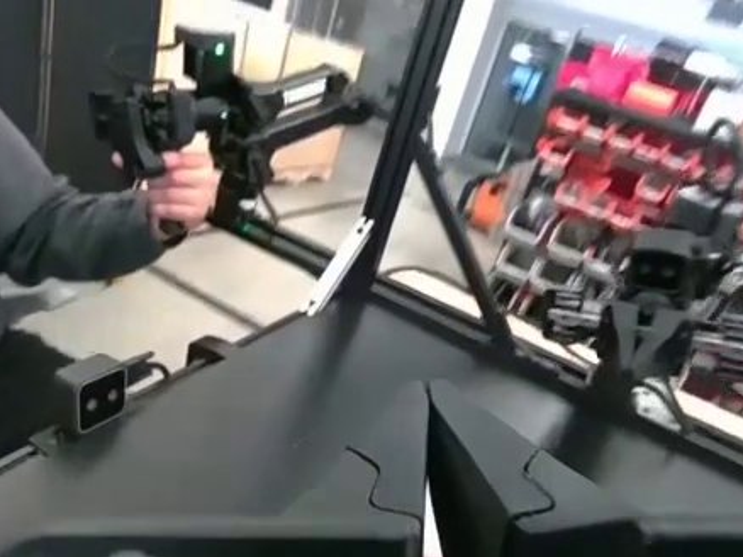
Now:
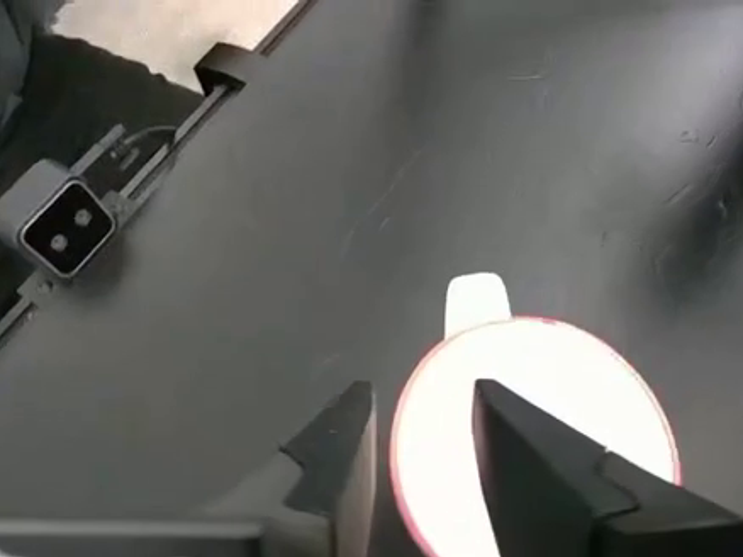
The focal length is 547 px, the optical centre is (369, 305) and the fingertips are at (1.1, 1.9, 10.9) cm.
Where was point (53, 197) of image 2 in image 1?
[107, 372]
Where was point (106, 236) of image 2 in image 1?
[116, 415]
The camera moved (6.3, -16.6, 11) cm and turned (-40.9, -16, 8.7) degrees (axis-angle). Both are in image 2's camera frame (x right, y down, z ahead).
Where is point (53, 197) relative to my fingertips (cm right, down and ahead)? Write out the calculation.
In image 1: (107, 372)
Lens distortion: small
With the camera's turn undone = (107, 372) rotated by (40.9, 16, -8.7) degrees = (237, -15)
Disparity in y = -15 - 197 = -212 px
Pixels from centre = -15 - 305 = -320 px
Depth = (focal length * move down - pixels from centre * move ahead) / disparity = (547 * (-16.6) - (-320) * 11) / (-212) = (-9080.2 - (-3520)) / (-212) = -5560.2 / (-212) = 26.2 cm
Right of the camera ≈ -15.3 cm
Down from the camera ≈ -5.2 cm
Offset = (right, down, depth) - fingertips = (-15.3, -5.2, 26.2) - (1.1, 1.9, 10.9) = (-16.4, -7.1, 15.3) cm
If I closed now, would that point be between the fingertips? no
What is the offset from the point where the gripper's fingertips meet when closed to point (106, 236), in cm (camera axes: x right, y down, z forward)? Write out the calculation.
In image 1: (116, 415)
Lens distortion: small
With the camera's turn undone = (116, 415) rotated by (40.9, 16, -8.7) degrees = (262, 31)
Disparity in y = 31 - 236 = -205 px
Pixels from centre = 31 - 305 = -274 px
Depth = (focal length * move down - pixels from centre * move ahead) / disparity = (547 * (-16.6) - (-274) * 11) / (-205) = (-9080.2 - (-3014)) / (-205) = -6066.2 / (-205) = 29.6 cm
Right of the camera ≈ -14.4 cm
Down from the camera ≈ -3.8 cm
Offset = (right, down, depth) - fingertips = (-14.4, -3.8, 29.6) - (1.1, 1.9, 10.9) = (-15.5, -5.7, 18.7) cm
If I closed now, would that point be between the fingertips? no
